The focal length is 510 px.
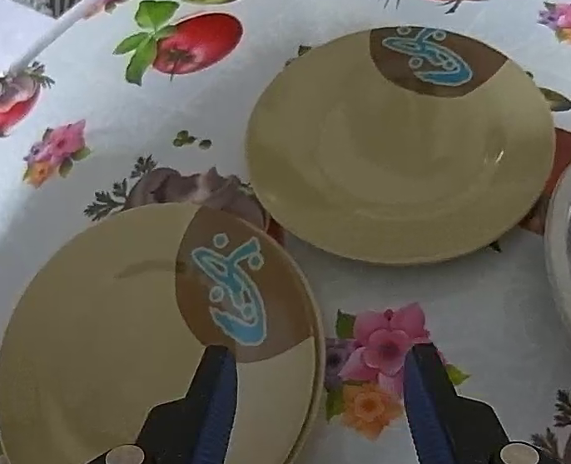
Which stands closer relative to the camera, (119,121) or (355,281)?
(355,281)

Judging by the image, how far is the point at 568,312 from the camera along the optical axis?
15.2 cm

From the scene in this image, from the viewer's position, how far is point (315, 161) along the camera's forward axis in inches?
9.77

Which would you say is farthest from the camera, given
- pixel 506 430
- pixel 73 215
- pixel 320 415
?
pixel 73 215

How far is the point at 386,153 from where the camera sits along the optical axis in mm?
244

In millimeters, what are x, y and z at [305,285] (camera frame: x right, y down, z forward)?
(8, 21, 197)

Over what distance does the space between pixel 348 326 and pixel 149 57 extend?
243mm

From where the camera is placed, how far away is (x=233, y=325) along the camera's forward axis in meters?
0.205

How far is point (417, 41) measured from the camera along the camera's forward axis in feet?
0.871

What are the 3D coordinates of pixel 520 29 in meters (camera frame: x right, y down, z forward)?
(0.147, -0.128, 0.280)

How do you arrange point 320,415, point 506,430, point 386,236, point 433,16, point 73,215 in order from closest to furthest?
1. point 506,430
2. point 320,415
3. point 386,236
4. point 73,215
5. point 433,16

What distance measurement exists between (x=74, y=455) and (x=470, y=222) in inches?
7.75

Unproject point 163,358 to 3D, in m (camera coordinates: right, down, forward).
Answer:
(-0.052, 0.054, 0.210)

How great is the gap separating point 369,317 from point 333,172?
0.074 m

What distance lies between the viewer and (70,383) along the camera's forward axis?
209mm

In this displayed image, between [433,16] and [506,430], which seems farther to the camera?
[433,16]

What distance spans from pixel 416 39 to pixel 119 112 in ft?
0.626

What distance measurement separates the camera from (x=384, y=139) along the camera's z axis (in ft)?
0.817

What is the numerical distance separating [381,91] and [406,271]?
10.4cm

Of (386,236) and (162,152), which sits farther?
(162,152)

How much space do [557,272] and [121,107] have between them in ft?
0.901

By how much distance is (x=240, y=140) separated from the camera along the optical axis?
27.7cm

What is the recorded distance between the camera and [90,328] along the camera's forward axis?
22.0 cm
